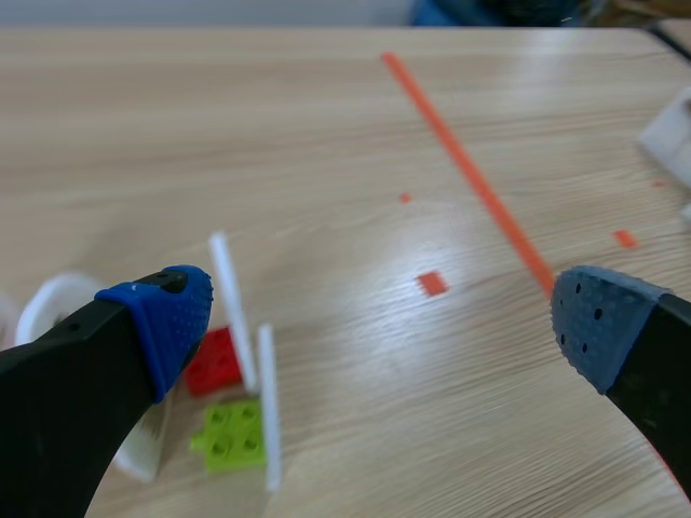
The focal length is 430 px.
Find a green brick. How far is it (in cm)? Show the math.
Pixel: (232, 436)
Opposite edges: (192, 440), (263, 431)
Apparent span = sqrt((263 - 192)^2 + (440 - 431)^2) = 72 px
Physical span ≈ 3.8 cm
Distance from the camera = focal length * physical span / apparent span = 430 * 3.8 / 72 = 22.7 cm
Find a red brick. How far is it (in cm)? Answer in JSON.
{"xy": [213, 363], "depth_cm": 24.7}
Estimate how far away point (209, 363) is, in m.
0.25
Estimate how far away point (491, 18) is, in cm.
119.8
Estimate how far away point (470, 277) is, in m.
0.33
